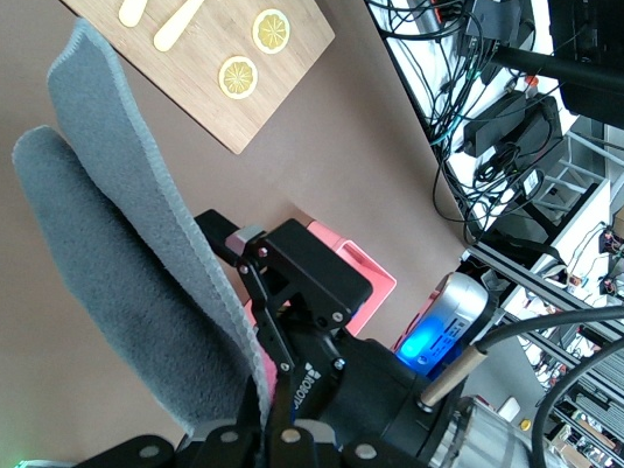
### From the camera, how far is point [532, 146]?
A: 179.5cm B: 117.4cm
B

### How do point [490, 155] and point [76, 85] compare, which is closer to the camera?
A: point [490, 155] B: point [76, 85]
B

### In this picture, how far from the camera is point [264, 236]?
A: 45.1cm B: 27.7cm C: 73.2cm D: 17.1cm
B

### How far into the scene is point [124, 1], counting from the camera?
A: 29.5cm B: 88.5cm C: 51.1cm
C

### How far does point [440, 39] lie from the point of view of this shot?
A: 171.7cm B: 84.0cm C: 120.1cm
B

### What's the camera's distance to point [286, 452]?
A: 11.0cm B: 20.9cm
A

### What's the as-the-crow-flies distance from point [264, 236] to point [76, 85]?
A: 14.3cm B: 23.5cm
A

